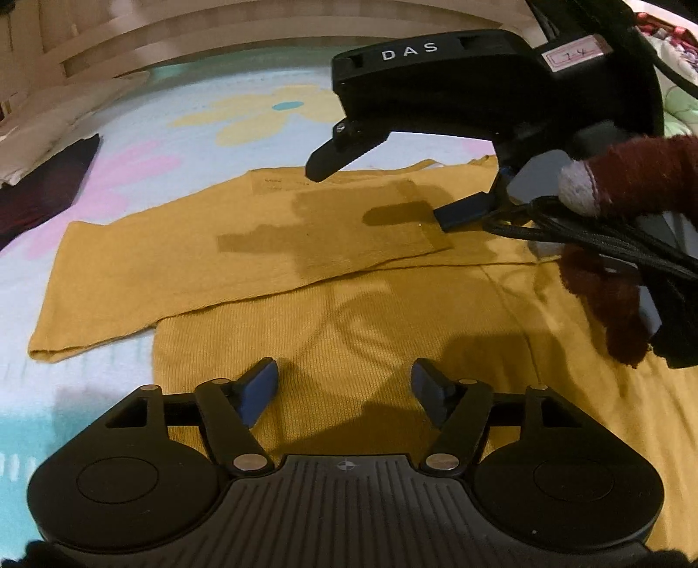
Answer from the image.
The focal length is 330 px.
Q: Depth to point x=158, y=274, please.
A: 6.7 inches
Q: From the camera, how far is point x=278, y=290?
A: 6.4 inches
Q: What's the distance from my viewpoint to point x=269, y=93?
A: 17.2 inches
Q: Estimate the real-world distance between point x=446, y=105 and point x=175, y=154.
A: 12.2 inches
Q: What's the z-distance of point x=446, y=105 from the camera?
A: 4.2 inches
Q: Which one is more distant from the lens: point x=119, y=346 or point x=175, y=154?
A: Point x=175, y=154
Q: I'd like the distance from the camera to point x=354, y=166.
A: 10.4 inches
